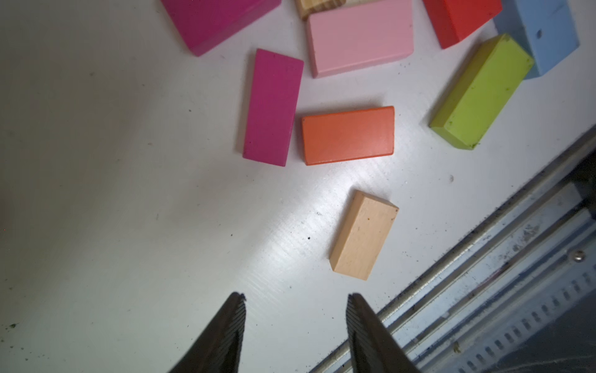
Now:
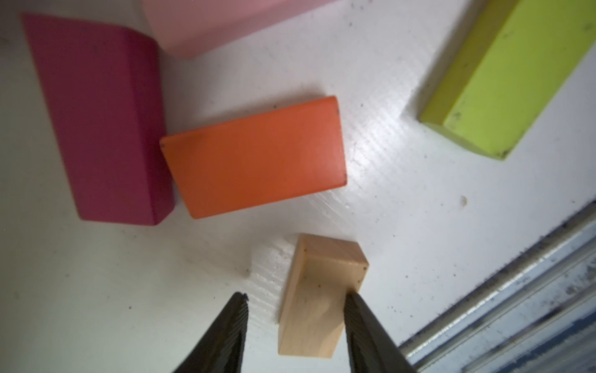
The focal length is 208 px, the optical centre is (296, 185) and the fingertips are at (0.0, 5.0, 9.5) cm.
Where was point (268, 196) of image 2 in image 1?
[350, 156]
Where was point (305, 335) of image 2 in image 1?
[353, 257]
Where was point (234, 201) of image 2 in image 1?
[331, 157]
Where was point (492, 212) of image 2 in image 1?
[467, 187]
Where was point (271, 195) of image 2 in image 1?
[352, 156]
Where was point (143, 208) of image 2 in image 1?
[281, 155]
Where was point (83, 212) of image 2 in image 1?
[246, 153]
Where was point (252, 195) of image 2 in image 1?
[342, 155]
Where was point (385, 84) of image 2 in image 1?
[412, 105]
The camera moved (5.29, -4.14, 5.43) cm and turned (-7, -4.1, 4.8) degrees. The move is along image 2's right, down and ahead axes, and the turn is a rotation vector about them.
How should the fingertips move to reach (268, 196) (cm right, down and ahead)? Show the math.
Same point in image 1: (350, 156)
Lens distortion: small
Corrected for the turn = (350, 156) rotated by (7, 4.1, -4.8) degrees = (364, 123)
Disparity in x = 364 - 268 = 96 px
Pixels from centre = 364 - 296 = 68 px
Depth = (focal length * move right - pixels from centre * move ahead) / disparity = (208 * 5.29 - 68 * 5.43) / 96 = (1100.32 - 369.24) / 96 = 731.08 / 96 = 7.6 cm
Right of the camera = (x - centre x) * depth / focal length = (268 - 296) * 7.6 / 208 = -1.0 cm
Down from the camera = (y - centre y) * depth / focal length = (196 - 185) * 7.6 / 208 = 0.4 cm
From the fingertips = (right, down, depth) - fingertips = (-1.0, 0.4, 7.6) - (0.0, 5.0, 9.5) = (-1.0, -4.6, -1.9) cm
Would the fingertips close on that exact spot? no
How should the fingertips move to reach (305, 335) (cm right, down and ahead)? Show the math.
Same point in image 1: (353, 257)
Lens distortion: small
Corrected for the turn = (353, 257) rotated by (7, 4.1, -4.8) degrees = (372, 225)
Disparity in y = 225 - 335 = -110 px
Pixels from centre = 225 - 185 = 40 px
Depth = (focal length * move down - pixels from centre * move ahead) / disparity = (208 * (-4.14) - 40 * 5.43) / (-110) = (-861.12 - 217.2) / (-110) = -1078.32 / (-110) = 9.8 cm
Right of the camera ≈ 0.4 cm
Down from the camera ≈ 6.7 cm
From the fingertips = (right, down, depth) - fingertips = (0.4, 6.7, 9.8) - (0.0, 5.0, 9.5) = (0.4, 1.7, 0.3) cm
Would the fingertips close on that exact spot? maybe
